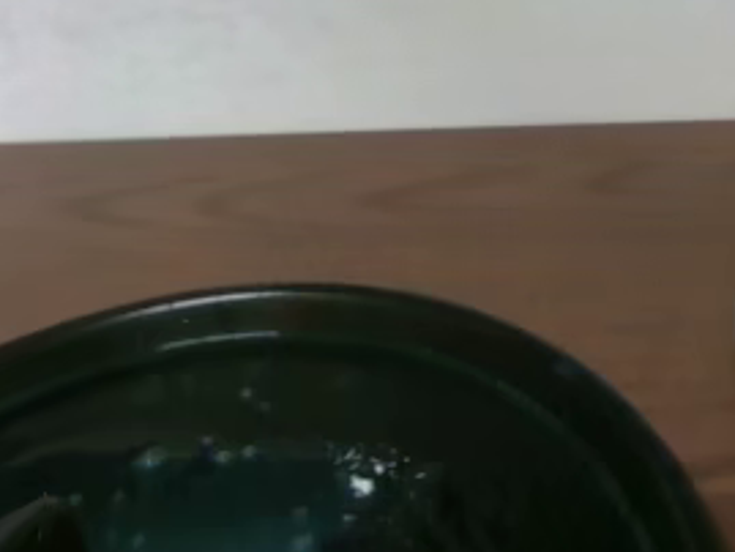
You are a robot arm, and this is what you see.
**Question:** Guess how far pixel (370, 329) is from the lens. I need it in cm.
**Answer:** 40.4 centimetres

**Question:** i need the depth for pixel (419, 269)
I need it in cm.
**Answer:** 46.9 centimetres

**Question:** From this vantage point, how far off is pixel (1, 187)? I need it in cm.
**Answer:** 63.6 centimetres

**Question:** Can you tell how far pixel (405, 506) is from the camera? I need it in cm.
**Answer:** 32.2 centimetres

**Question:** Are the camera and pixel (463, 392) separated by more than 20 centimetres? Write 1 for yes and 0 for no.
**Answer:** 1

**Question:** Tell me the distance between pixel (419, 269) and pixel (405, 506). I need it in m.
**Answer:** 0.171 metres

